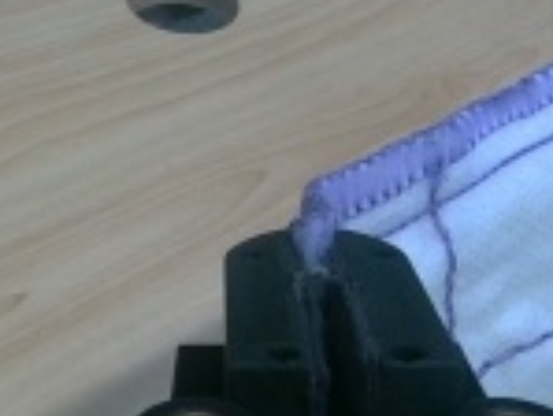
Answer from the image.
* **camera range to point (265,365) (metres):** 0.08
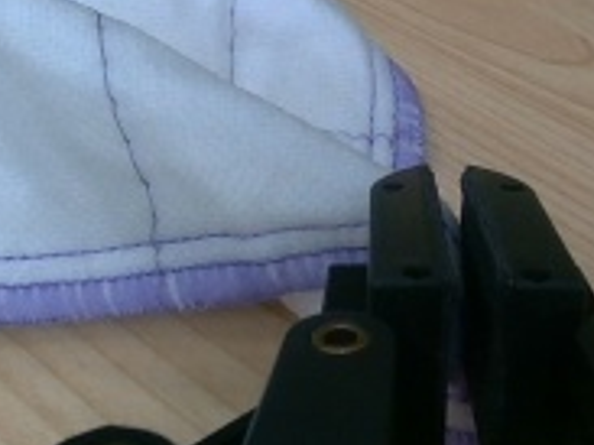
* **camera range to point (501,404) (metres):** 0.08
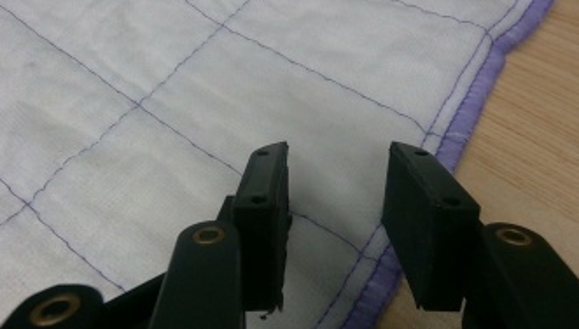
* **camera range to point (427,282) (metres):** 0.07
